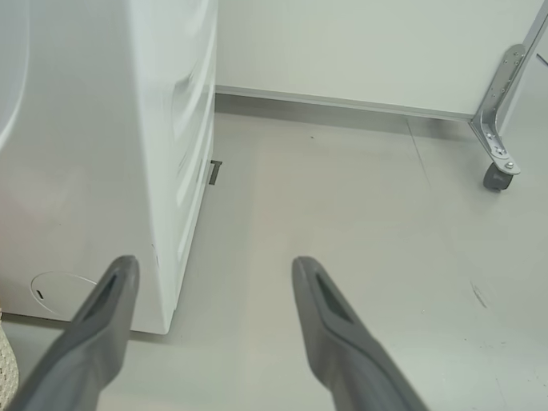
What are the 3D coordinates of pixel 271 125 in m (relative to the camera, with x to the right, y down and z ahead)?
(-0.008, -0.188, 0.956)

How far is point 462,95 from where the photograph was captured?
932 mm

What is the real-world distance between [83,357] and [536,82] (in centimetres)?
160.6

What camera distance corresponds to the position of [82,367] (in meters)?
0.06

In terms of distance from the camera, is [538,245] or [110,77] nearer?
[110,77]

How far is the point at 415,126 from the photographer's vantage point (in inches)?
41.19

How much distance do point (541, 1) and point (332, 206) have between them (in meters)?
0.52

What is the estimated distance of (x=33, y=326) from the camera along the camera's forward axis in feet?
1.53

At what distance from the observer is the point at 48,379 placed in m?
0.06

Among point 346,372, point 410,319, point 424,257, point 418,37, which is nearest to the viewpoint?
point 346,372

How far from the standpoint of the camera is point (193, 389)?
45.5 centimetres

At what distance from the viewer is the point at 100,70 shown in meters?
0.24

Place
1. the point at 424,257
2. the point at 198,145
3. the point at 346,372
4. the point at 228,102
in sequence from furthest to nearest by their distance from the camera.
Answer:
the point at 228,102 > the point at 424,257 > the point at 198,145 > the point at 346,372

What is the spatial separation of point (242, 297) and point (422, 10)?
64.1 centimetres

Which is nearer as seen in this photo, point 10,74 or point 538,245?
point 10,74

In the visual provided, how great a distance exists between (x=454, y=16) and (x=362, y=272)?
527 millimetres

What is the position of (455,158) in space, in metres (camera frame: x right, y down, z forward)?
(0.397, -0.102, 0.962)

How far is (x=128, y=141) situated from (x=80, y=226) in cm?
11.6

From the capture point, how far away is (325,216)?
74.3 centimetres

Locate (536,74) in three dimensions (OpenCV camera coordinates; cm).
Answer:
(82.8, -41.6, 142.2)

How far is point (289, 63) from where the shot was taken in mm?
883

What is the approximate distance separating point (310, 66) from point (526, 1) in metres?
0.39

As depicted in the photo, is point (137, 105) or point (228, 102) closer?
point (137, 105)
